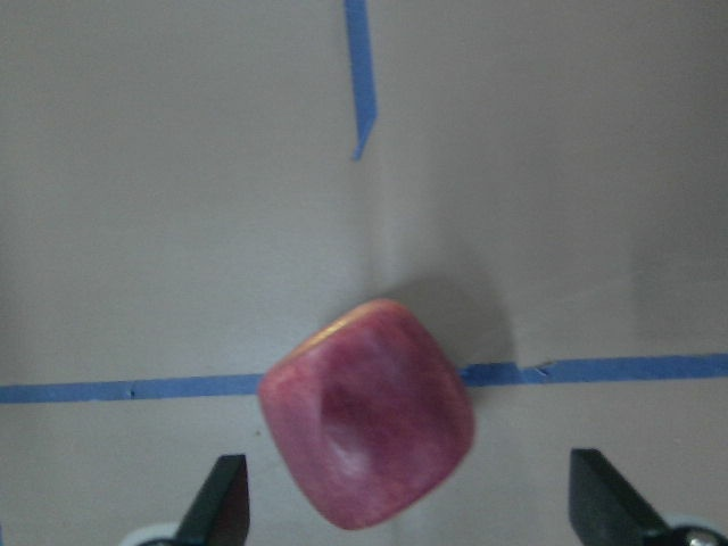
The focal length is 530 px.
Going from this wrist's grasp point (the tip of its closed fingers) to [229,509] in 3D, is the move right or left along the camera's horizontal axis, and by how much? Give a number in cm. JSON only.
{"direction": "left", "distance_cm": 4.5}

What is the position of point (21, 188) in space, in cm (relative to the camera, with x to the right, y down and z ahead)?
(-18.3, -4.5, 28.0)

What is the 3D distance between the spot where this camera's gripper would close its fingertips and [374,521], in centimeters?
5.4

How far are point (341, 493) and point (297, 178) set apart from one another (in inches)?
5.38

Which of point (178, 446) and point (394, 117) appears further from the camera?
point (178, 446)

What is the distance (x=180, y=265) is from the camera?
10.30 inches

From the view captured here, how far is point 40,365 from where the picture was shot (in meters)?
0.286

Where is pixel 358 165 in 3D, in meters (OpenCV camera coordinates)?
(-0.003, -0.048, 0.238)

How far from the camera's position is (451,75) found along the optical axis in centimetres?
22.6

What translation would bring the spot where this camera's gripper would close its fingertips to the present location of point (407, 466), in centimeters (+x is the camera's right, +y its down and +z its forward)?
(0.3, 1.2, 3.0)

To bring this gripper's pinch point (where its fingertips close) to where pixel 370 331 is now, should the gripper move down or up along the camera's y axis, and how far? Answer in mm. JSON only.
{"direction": "up", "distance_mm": 36}

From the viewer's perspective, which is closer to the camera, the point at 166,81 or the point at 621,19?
the point at 621,19

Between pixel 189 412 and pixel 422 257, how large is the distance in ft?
0.464

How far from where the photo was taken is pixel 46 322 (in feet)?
0.927

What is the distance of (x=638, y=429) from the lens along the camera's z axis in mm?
220

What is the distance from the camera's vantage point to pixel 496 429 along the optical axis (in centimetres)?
23.3

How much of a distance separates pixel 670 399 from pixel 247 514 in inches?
6.82

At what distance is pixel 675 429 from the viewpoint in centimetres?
21.7

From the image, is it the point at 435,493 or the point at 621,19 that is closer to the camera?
the point at 621,19

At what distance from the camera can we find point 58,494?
289 mm

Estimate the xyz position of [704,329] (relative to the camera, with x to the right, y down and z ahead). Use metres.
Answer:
(0.136, 0.023, 0.212)

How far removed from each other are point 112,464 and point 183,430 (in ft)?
0.160

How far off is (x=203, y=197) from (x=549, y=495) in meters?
0.209

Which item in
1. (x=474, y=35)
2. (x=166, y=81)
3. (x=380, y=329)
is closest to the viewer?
(x=380, y=329)

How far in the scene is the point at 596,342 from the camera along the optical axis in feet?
0.725

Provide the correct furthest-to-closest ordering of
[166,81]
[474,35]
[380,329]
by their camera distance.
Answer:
[166,81]
[474,35]
[380,329]

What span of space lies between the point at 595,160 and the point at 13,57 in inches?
11.51
